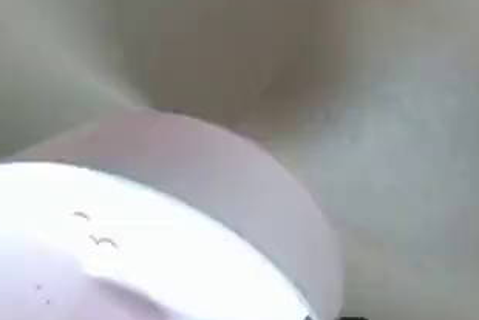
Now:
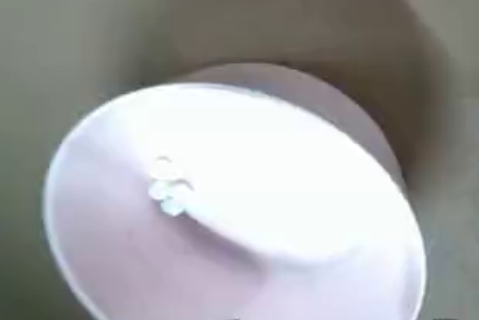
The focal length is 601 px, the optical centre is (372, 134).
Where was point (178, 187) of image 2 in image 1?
moved
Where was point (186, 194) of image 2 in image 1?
moved
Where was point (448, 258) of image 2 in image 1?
[377, 91]
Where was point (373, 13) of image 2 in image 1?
out of view
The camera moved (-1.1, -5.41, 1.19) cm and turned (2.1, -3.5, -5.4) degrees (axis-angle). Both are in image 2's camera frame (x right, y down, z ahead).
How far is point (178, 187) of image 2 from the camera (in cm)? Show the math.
Same point in image 1: it moved, so can't triangulate
Depth by eye ≈ 20.9 cm
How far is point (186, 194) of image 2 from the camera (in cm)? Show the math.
Same point in image 1: it moved, so can't triangulate
Depth by eye ≈ 21.0 cm
